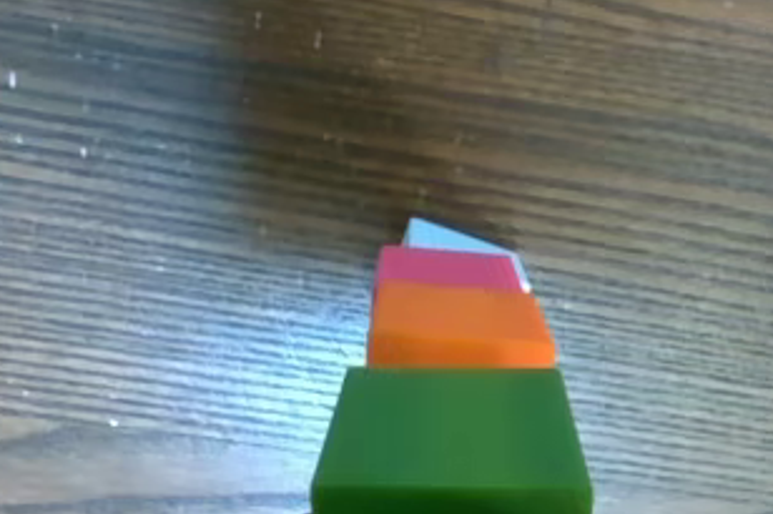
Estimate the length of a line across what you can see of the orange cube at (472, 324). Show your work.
Actual size: about 2.4 cm
Edge pixels: (373, 322), (546, 327)
Apparent size = sqrt((546 - 373)^2 + (327 - 322)^2) = 173 px
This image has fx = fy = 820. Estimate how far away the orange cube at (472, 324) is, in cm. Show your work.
Distance = focal length * actual size / apparent size = 820 * 2.4 / 173 = 11.4 cm
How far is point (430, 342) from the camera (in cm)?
11.0
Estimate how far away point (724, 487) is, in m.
0.209
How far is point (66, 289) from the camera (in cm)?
18.9
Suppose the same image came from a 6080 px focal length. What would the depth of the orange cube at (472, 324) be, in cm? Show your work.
Distance = focal length * actual size / apparent size = 6080 * 2.4 / 173 = 84.3 cm
